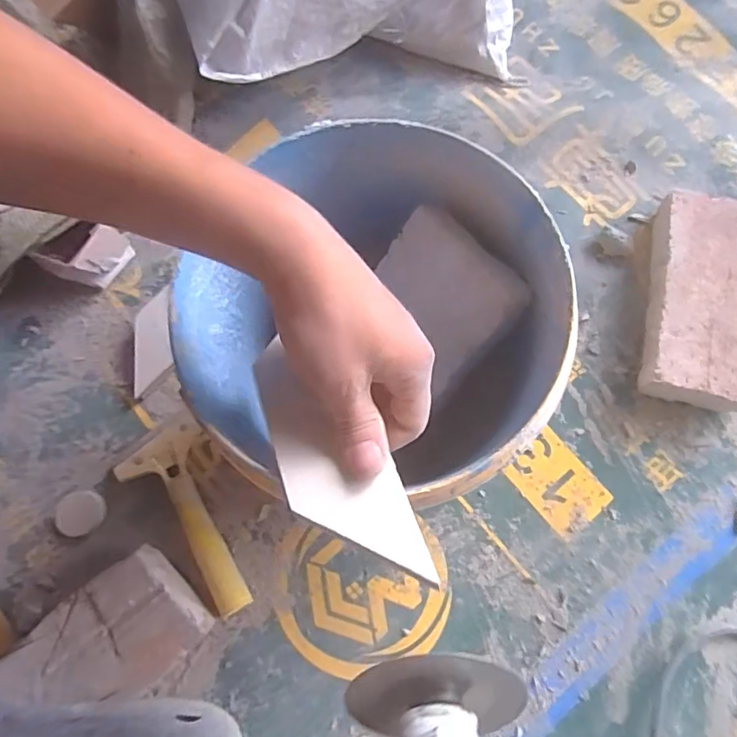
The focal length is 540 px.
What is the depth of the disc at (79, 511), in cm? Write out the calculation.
Endpoints: (52, 514), (106, 514)
Real size ≈ 5.0 cm
Apparent size = 106 − 52 = 54 px
Distance = focal length × real size ÷ apparent size = 540 × 5.0 ÷ 54 = 50.0 cm
